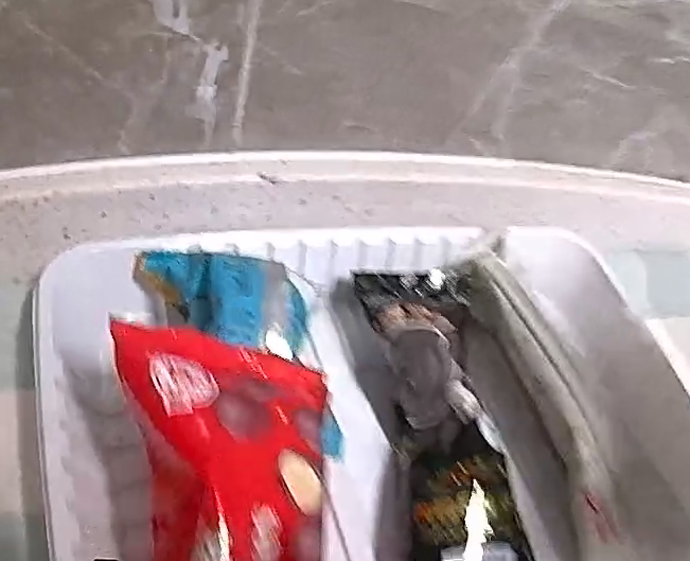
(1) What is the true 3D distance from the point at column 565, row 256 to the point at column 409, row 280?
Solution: 11.9 cm
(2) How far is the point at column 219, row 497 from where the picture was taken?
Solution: 17.3 cm
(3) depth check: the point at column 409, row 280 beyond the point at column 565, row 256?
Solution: no
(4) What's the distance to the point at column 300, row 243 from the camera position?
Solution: 32.4 cm
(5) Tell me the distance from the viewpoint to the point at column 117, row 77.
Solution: 25.3 cm
